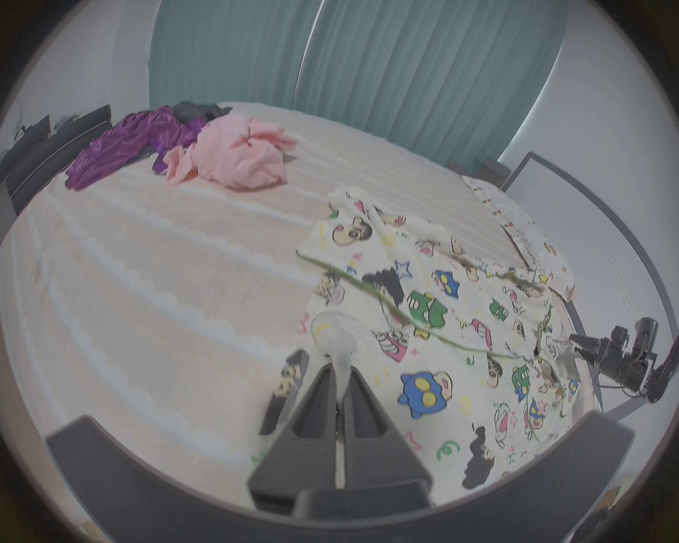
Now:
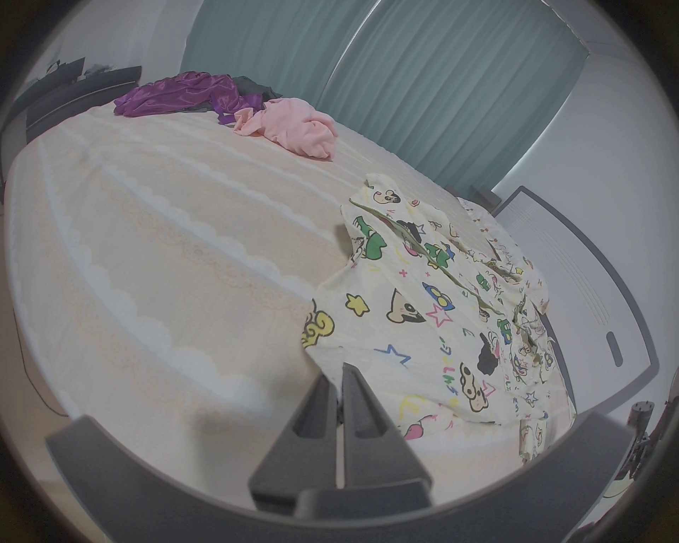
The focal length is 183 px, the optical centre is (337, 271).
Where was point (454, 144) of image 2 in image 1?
[449, 116]
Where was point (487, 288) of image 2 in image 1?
[504, 317]
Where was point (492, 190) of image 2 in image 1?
[499, 160]
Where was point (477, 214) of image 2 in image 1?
[486, 194]
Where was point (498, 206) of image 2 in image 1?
[508, 178]
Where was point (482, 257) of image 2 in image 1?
[497, 268]
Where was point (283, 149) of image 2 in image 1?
[219, 188]
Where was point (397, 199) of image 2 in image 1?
[366, 232]
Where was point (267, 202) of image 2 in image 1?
[177, 309]
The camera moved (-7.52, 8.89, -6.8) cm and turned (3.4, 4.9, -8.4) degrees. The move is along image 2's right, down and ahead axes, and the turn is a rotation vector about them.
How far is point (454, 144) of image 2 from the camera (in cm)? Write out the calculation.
In image 1: (449, 116)
Lens distortion: too large to triangulate
Estimated depth ~ 113.7 cm
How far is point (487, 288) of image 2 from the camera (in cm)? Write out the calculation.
In image 1: (504, 317)
Lens distortion: too large to triangulate
Estimated depth ~ 31.2 cm
